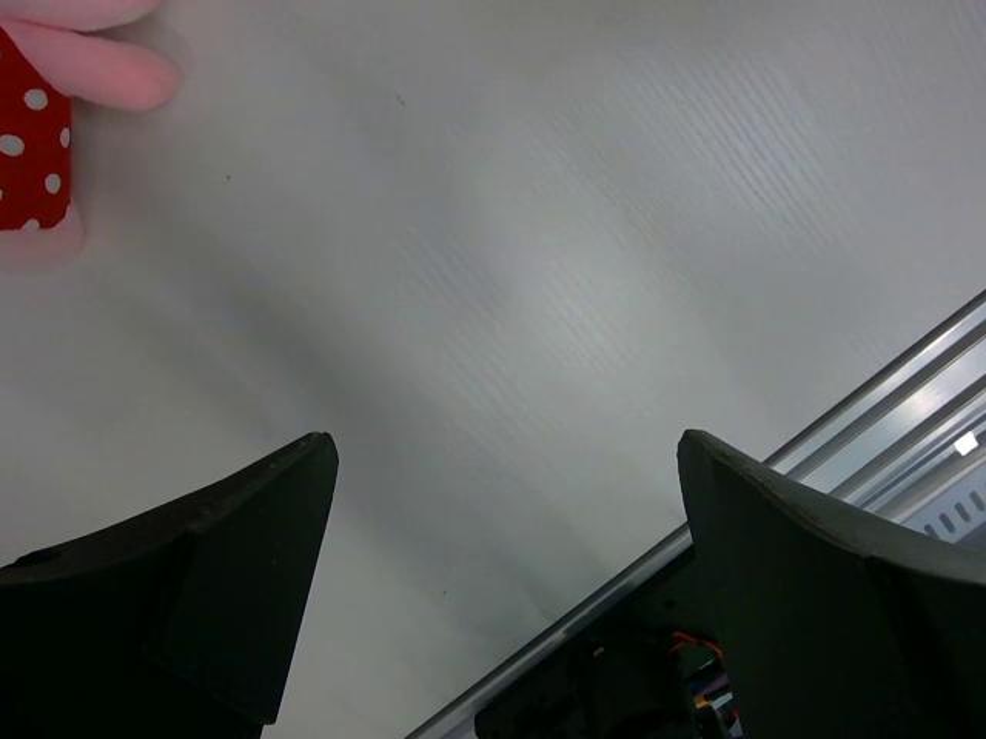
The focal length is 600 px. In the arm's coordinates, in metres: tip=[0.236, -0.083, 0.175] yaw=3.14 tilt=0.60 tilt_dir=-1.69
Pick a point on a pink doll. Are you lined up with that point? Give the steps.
Pink doll: pixel (53, 65)
Going straight down, the gripper lands at: (484, 322)
Offset right in the image: about -0.155 m
Offset up in the image: about 0.109 m
Image right, in the arm's axes = (cos(yaw), sin(yaw)) = (cos(3.14), sin(3.14)) = (-1.000, 0.002)
Image up, in the arm's axes = (-sin(yaw), cos(yaw)) = (-0.002, -1.000)
Move = offset right * image right + offset up * image up = -0.155 * (-1.000, 0.002) + 0.109 * (-0.002, -1.000) = (0.155, -0.109) m
New position = tip + move = (0.236, -0.083) + (0.155, -0.109) = (0.391, -0.192) m
Length of the move = sqrt(0.155^2 + (-0.109)^2) = 0.189 m
Lined up (within 0.02 m)? 0.189 >= 0.02, so no
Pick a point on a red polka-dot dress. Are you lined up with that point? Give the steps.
Red polka-dot dress: pixel (36, 114)
Going straight down, the gripper lands at: (484, 322)
Offset right in the image: about -0.164 m
Offset up in the image: about 0.092 m
Image right, in the arm's axes = (cos(yaw), sin(yaw)) = (cos(3.14), sin(3.14)) = (-1.000, 0.002)
Image up, in the arm's axes = (-sin(yaw), cos(yaw)) = (-0.002, -1.000)
Move = offset right * image right + offset up * image up = -0.164 * (-1.000, 0.002) + 0.092 * (-0.002, -1.000) = (0.164, -0.092) m
New position = tip + move = (0.236, -0.083) + (0.164, -0.092) = (0.400, -0.175) m
Length of the move = sqrt(0.164^2 + (-0.092)^2) = 0.188 m
Lined up (within 0.02 m)? 0.188 >= 0.02, so no
